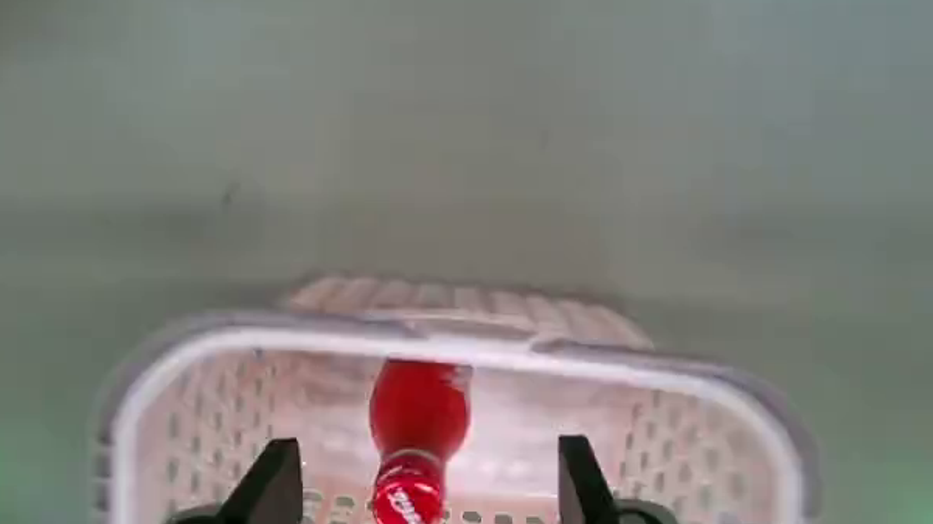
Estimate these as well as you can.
- How far is the look-alike red bottle from the end of the gripper fingers?
[1] 9 centimeters
[2] 6 centimeters
[3] 15 centimeters
[4] 4 centimeters
- [3]
